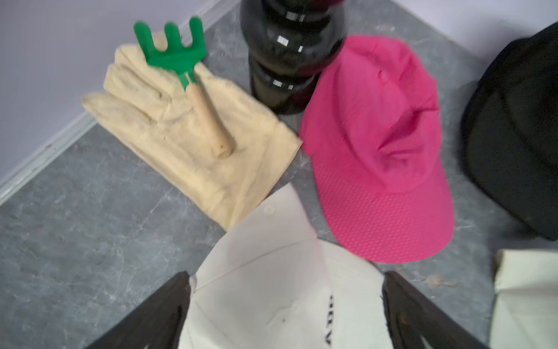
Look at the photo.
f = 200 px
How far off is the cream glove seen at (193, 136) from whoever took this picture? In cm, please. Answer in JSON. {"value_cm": 23}
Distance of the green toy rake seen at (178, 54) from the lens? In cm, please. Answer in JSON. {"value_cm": 24}
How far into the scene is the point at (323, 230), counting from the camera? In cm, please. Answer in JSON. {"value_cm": 23}
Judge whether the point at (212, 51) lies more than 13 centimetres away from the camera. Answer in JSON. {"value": true}
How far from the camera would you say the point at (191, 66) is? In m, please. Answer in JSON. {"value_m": 0.25}
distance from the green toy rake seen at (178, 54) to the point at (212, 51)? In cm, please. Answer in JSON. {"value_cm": 5}
